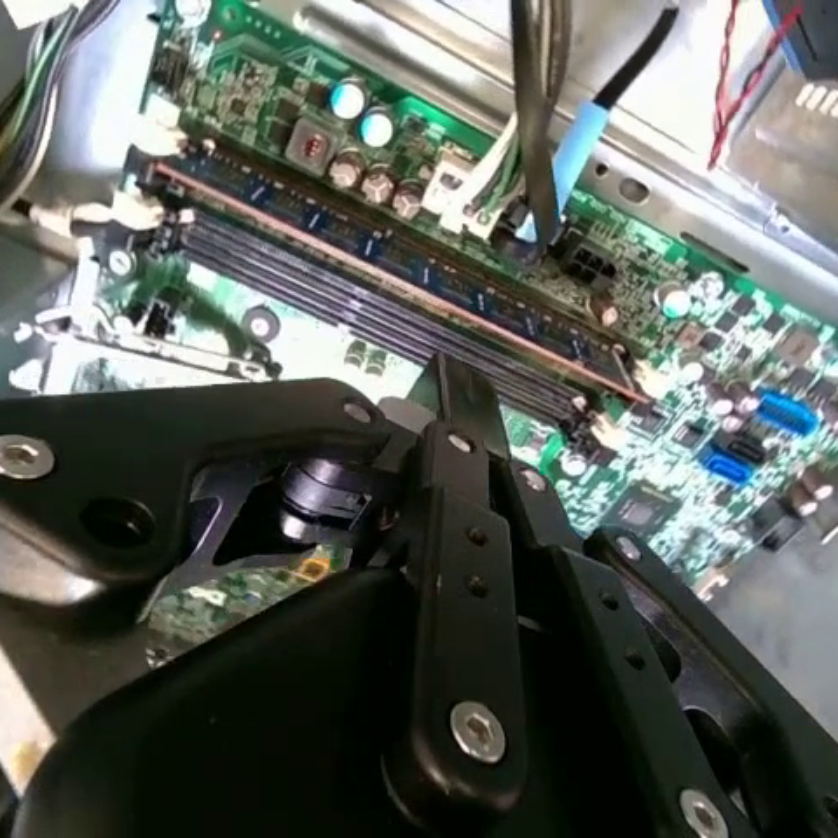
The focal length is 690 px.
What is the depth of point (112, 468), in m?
0.07
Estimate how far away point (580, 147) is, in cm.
16.9
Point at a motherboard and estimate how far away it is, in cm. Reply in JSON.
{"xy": [690, 411], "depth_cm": 22.7}
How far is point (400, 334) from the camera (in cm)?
21.0
